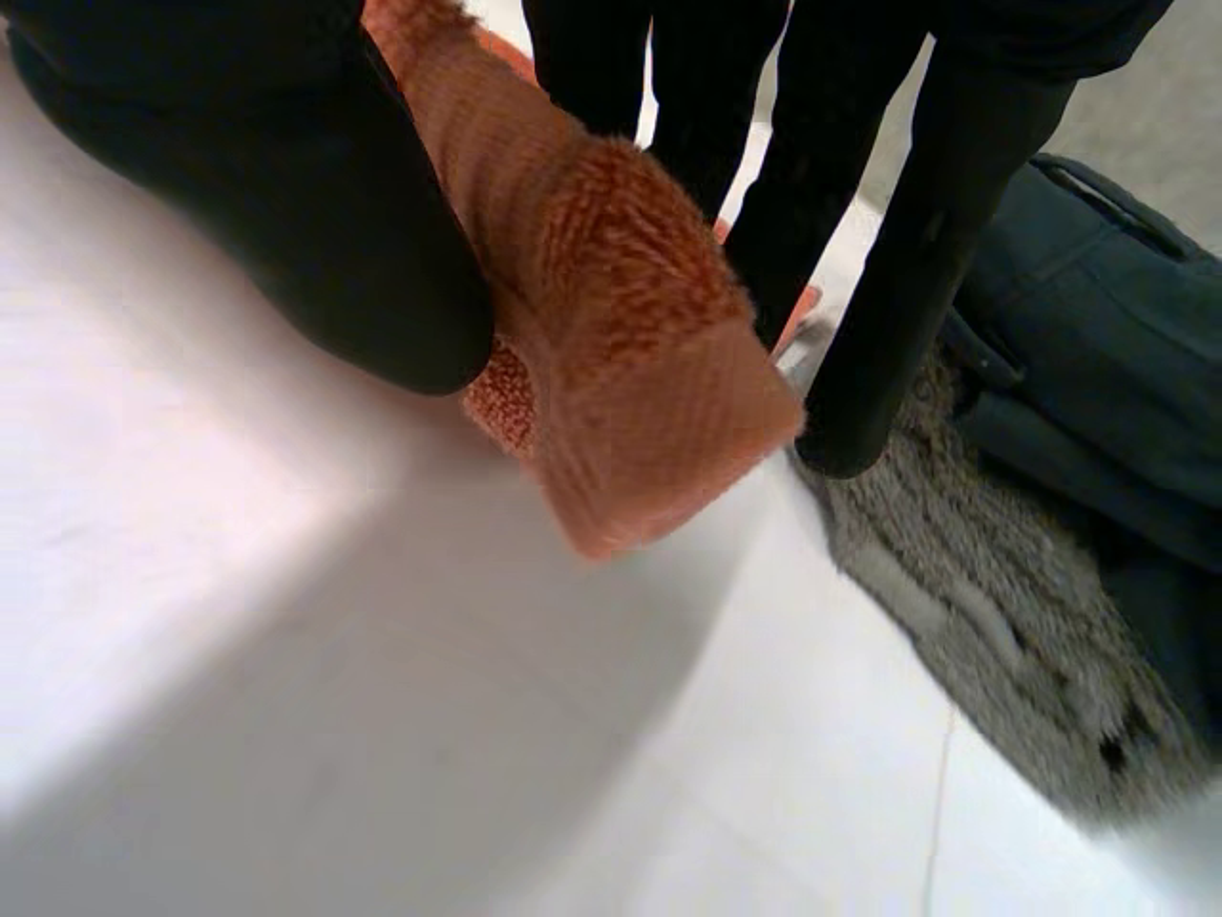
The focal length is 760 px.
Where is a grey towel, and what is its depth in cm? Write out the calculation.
Position in the image: (995, 614)
Edge pixels: (930, 671), (1091, 554)
Size in pixels = √((1091 - 930)² + (671 - 554)²) = 199 px
Actual size ≈ 6.1 cm
Depth = focal length × actual size / size in pixels = 760 × 6.1 / 199 = 23.3 cm
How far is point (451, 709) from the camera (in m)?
0.166
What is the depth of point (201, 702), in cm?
14.3
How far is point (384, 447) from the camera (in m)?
0.193
